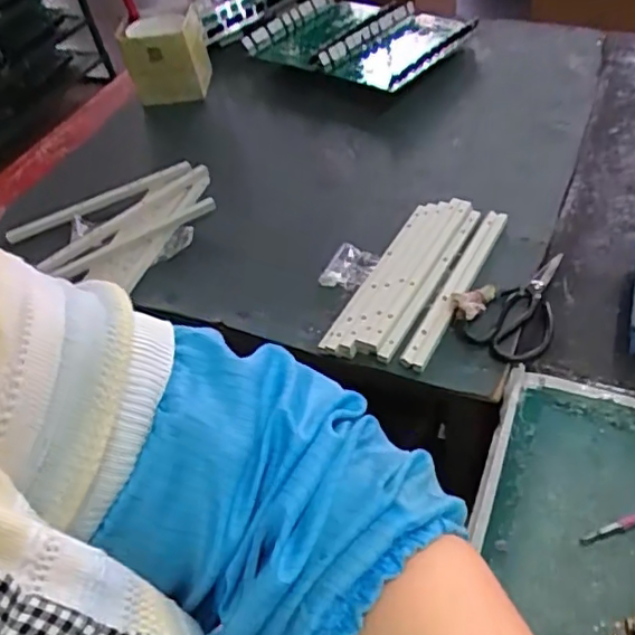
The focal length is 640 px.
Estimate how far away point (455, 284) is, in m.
0.692
